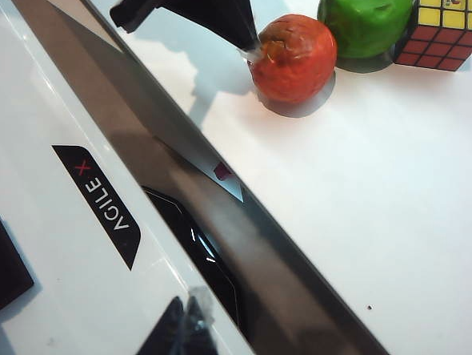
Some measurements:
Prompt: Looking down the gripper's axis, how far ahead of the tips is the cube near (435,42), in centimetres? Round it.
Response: 26 centimetres

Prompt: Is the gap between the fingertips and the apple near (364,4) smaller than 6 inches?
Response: No

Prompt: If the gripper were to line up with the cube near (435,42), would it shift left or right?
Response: Right

